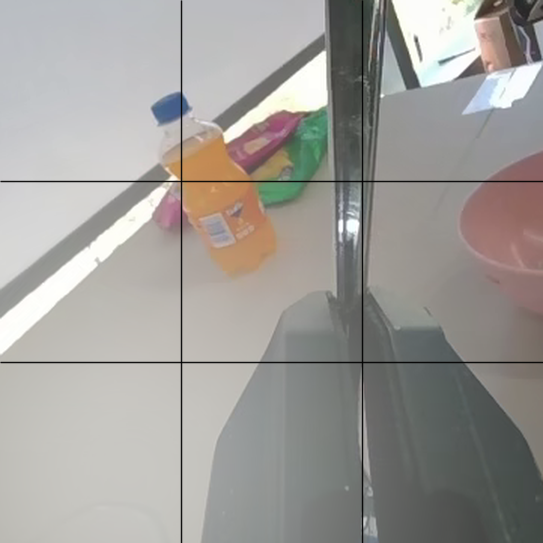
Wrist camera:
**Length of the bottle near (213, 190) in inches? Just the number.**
6.5

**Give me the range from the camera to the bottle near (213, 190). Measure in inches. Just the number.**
19.5

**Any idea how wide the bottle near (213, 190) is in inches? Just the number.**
2.3

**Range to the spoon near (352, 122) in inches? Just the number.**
3.6

